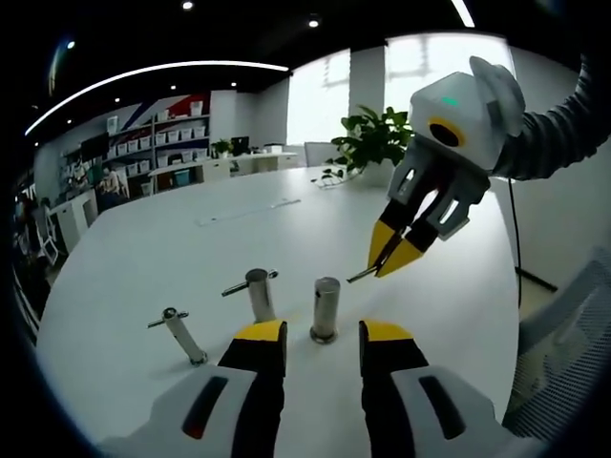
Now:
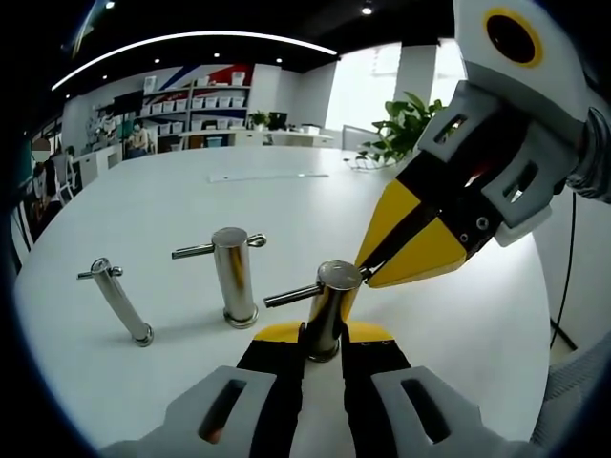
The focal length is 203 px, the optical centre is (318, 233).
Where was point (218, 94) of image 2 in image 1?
[179, 127]
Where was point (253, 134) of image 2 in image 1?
[219, 162]
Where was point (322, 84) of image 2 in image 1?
[278, 102]
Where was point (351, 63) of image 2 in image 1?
[304, 76]
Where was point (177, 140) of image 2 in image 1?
[146, 179]
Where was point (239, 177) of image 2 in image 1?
[224, 217]
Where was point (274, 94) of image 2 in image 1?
[233, 119]
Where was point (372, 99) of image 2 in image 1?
[328, 109]
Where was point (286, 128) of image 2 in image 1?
[250, 151]
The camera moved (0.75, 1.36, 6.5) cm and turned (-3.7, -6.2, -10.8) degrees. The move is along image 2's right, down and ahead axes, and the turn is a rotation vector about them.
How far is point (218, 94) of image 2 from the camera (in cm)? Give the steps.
In image 1: (179, 127)
Lens distortion: too large to triangulate
Depth ~ 371.0 cm
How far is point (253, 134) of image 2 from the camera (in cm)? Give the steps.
In image 1: (219, 162)
Lens distortion: too large to triangulate
Depth ~ 244.4 cm
